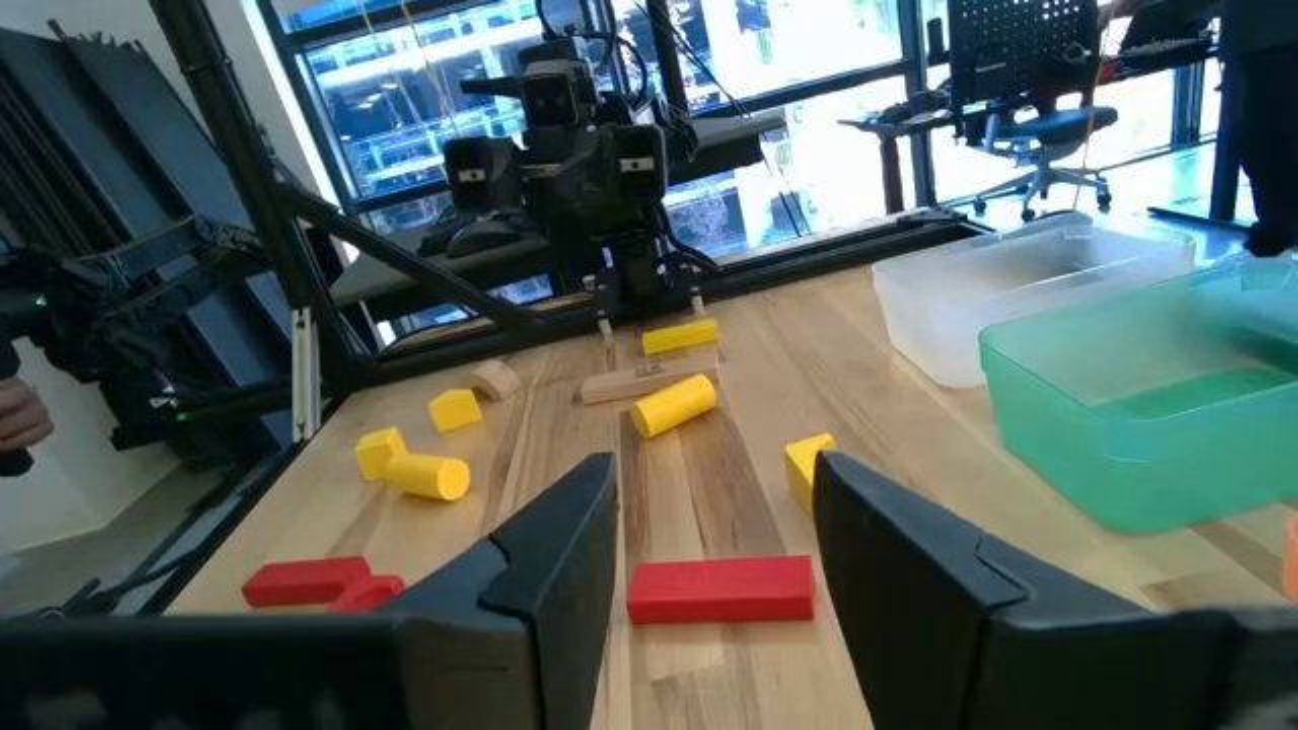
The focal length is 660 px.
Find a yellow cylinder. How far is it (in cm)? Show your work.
Pixel: (682, 402)
Endpoints: (635, 423), (712, 388)
Size in pixels = sqrt((712 - 635)^2 + (423 - 388)^2) = 85 px
Physical size: about 6.5 cm
Distance from the camera = focal length * physical size / size in pixels = 660 * 6.5 / 85 = 50.5 cm
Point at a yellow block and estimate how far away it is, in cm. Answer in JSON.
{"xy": [696, 333], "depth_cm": 64.2}
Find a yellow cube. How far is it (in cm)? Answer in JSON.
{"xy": [453, 408], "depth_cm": 58.8}
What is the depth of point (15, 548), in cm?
236.5
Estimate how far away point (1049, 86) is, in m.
2.198
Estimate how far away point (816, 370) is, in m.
0.538
